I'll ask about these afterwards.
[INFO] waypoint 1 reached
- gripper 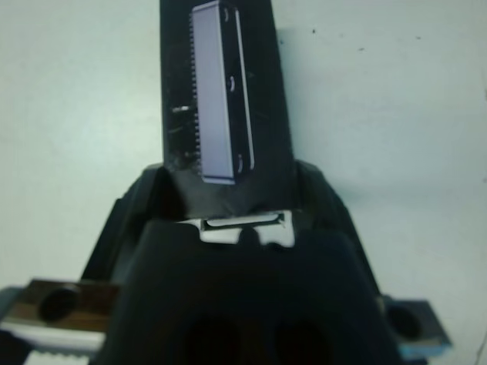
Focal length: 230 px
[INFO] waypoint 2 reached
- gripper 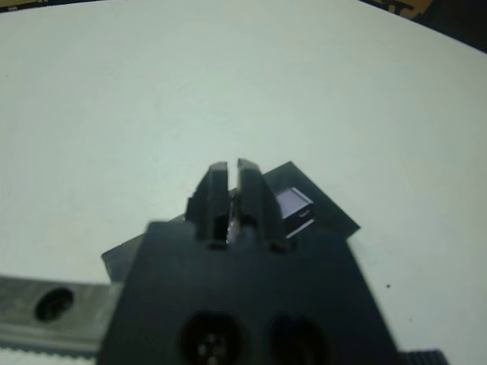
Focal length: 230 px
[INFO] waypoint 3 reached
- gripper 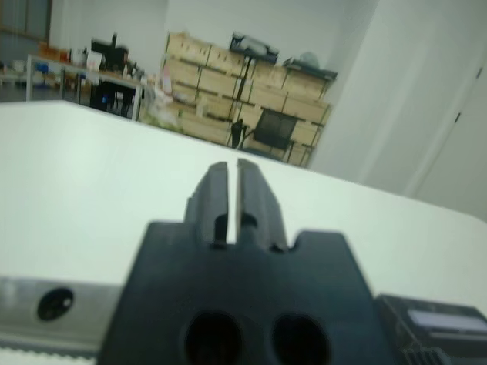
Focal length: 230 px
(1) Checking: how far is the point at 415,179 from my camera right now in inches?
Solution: 108.0
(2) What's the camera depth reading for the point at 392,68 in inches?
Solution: 95.6
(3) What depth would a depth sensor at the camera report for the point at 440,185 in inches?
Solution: 93.9
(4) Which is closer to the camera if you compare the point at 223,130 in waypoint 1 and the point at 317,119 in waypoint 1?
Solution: point at 223,130 in waypoint 1
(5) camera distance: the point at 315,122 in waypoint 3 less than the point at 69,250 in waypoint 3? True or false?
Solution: False.
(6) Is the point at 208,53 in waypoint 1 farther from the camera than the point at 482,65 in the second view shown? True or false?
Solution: False.
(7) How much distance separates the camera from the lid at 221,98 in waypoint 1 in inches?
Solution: 3.9
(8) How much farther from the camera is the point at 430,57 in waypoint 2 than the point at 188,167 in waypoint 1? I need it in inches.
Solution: 9.2
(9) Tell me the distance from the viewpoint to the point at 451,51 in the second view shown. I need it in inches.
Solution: 14.2
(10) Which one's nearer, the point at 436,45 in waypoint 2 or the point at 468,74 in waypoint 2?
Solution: point at 468,74 in waypoint 2
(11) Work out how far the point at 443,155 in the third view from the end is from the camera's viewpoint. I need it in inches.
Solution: 5.8
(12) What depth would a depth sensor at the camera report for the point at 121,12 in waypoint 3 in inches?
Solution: 125.0
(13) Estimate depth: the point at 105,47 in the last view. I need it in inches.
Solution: 122.0
